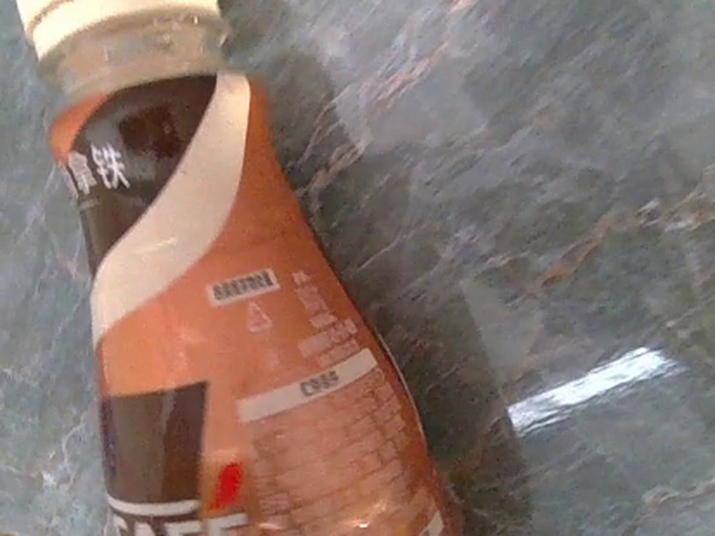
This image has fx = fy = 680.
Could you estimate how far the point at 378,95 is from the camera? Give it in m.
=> around 0.128 m
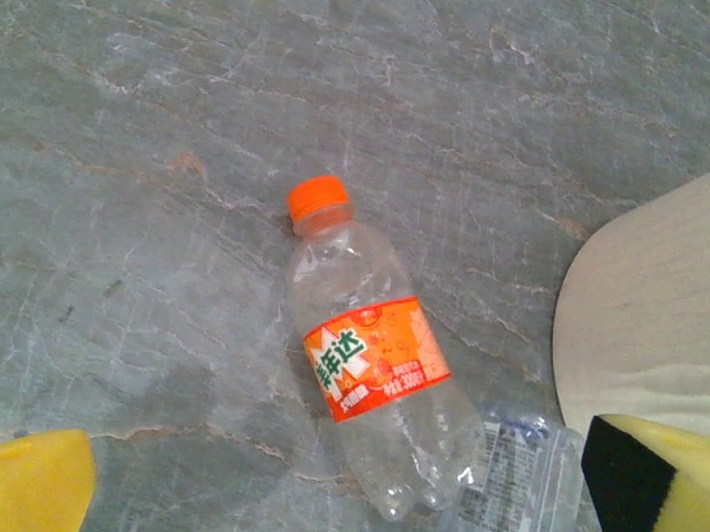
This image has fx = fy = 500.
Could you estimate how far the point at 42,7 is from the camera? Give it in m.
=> around 0.252 m
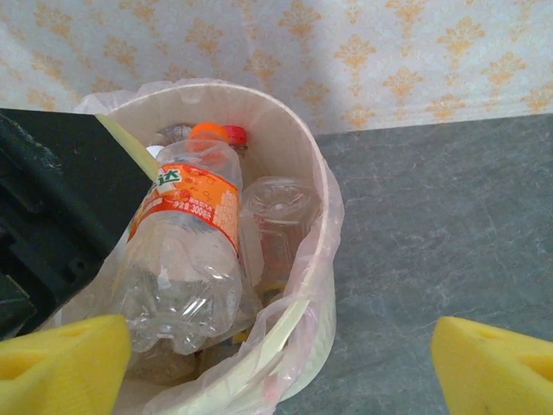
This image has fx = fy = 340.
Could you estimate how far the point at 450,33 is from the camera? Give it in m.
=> around 0.457 m
